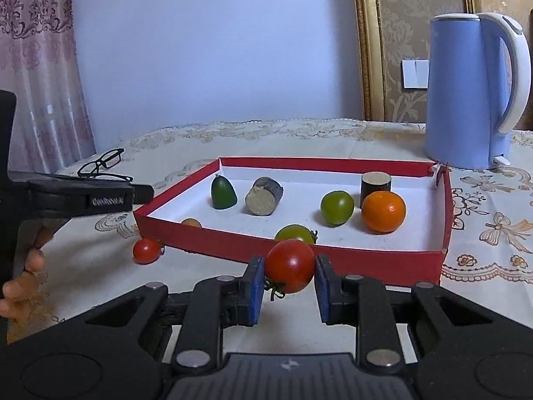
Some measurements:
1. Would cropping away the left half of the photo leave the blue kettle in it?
yes
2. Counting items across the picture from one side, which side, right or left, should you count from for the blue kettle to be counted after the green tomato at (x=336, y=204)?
left
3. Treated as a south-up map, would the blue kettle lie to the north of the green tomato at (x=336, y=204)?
no
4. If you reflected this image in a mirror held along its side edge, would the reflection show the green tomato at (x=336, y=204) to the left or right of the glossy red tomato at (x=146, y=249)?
left
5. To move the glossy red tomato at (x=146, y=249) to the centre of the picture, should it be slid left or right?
right
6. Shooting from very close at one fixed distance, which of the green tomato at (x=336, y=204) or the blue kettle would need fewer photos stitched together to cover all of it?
the green tomato
